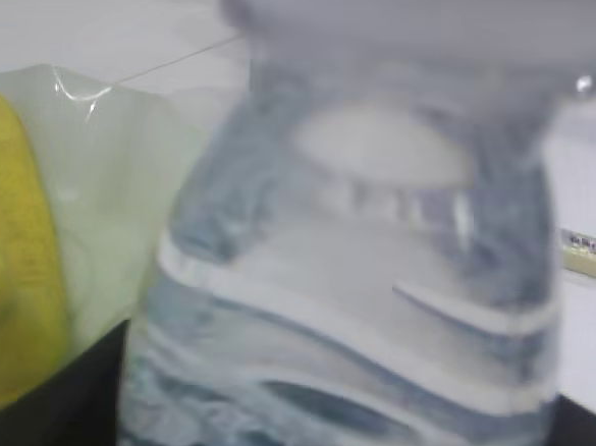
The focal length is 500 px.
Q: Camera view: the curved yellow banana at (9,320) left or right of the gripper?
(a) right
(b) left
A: b
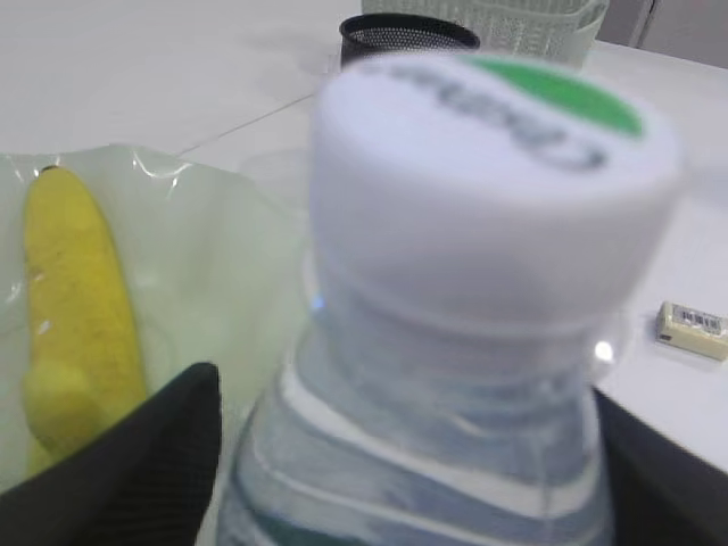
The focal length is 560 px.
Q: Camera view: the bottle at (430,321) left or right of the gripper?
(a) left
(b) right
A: b
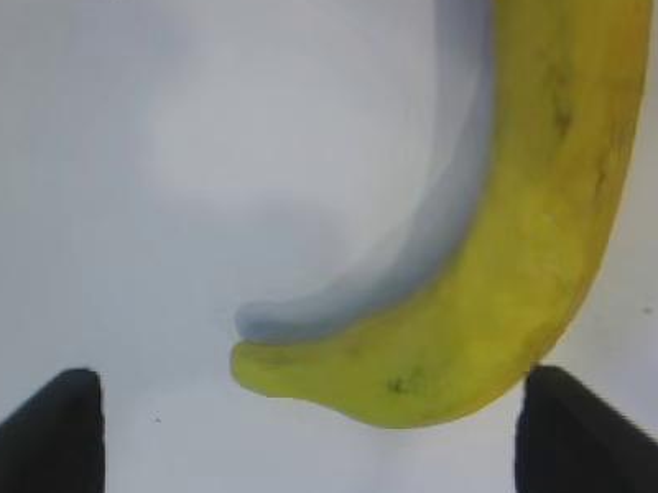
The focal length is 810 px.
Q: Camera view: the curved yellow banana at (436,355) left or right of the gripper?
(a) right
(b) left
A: a
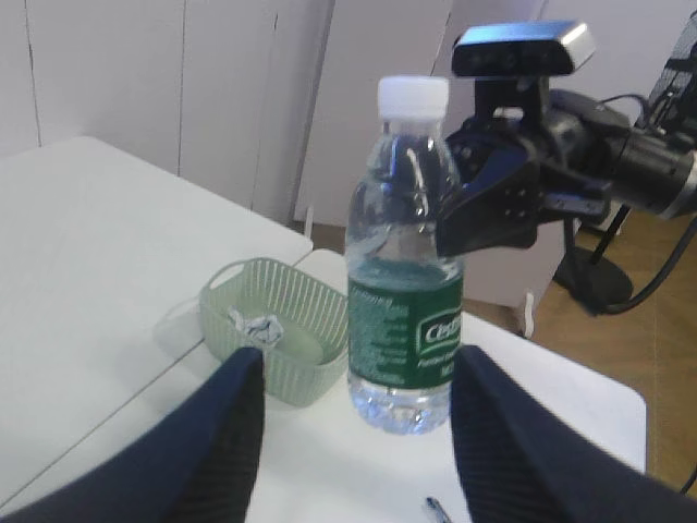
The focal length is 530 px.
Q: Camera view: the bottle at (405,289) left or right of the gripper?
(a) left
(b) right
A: b
